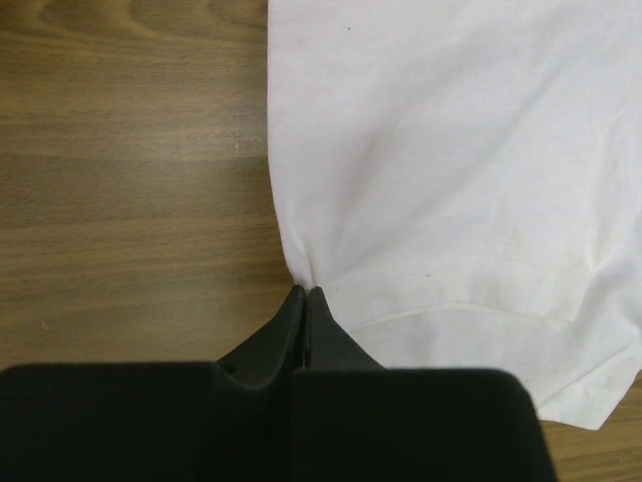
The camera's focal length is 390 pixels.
The camera is separated from the point at (545, 353) by 22.0 centimetres.
The z-distance from the camera to the point at (256, 302) is 20.0 centimetres.
In this image, the depth of the point at (132, 263) is roughly 18.9 centimetres.
